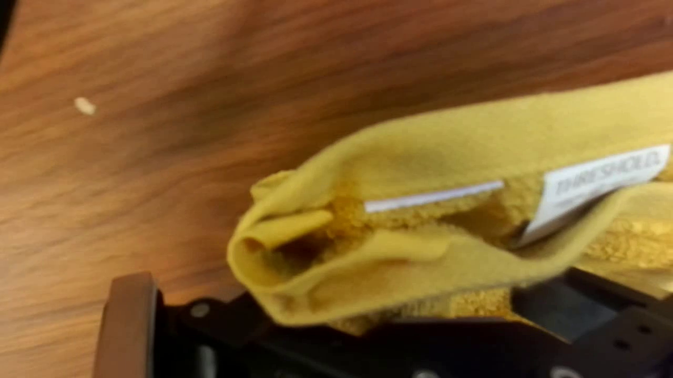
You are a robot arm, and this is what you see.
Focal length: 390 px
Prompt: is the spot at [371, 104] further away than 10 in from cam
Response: No.

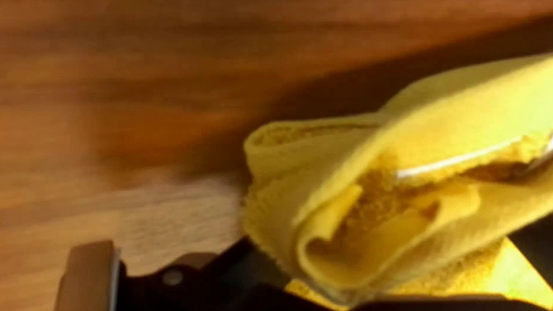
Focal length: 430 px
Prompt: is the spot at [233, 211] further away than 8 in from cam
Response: No.

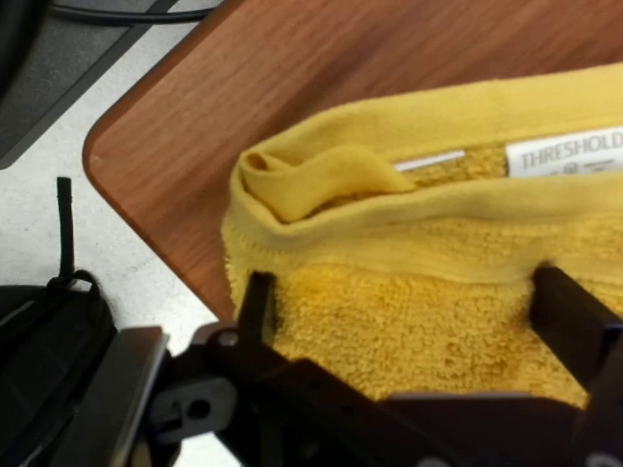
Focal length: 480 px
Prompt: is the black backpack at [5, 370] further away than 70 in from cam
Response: No.

